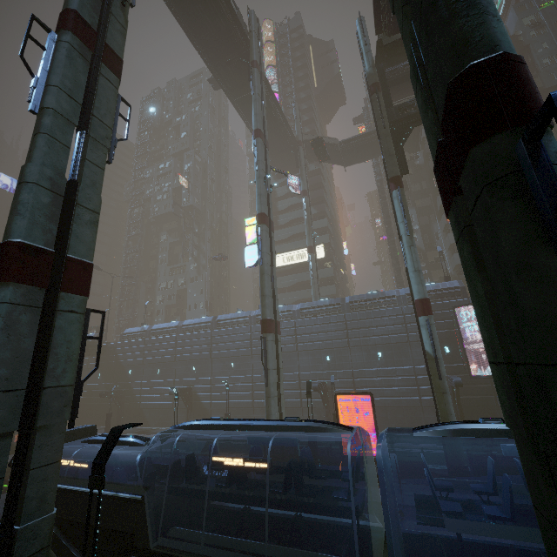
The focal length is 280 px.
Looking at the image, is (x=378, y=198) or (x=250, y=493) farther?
(x=378, y=198)

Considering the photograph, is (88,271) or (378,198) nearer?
(88,271)

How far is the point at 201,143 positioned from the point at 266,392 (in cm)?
6844

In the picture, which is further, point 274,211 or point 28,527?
point 274,211

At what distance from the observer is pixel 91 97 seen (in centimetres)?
973

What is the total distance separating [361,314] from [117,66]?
91.5 feet

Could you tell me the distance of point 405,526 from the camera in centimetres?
1292

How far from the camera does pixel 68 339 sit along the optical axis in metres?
7.84

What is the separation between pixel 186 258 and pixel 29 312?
61.1 meters

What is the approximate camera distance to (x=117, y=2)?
11969 mm

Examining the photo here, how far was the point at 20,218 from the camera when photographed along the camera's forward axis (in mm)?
7367

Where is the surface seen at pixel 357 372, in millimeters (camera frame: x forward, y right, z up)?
(29297, 8286, -9842)

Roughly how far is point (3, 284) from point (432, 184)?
48.6 metres

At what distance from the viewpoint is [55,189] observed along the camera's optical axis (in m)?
8.20

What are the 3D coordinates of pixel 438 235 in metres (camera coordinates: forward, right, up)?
(41.59, 23.85, 6.43)

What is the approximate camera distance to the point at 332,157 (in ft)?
152

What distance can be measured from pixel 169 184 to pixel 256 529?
6963 centimetres

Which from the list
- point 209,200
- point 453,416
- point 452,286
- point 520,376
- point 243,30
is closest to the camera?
point 520,376

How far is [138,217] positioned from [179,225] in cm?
1194

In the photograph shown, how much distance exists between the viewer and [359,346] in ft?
98.6

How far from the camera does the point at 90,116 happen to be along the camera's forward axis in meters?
9.67

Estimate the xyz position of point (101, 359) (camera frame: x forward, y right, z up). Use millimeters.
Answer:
(44375, -28220, -12966)

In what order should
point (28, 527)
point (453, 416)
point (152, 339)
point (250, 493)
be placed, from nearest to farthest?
1. point (28, 527)
2. point (250, 493)
3. point (453, 416)
4. point (152, 339)
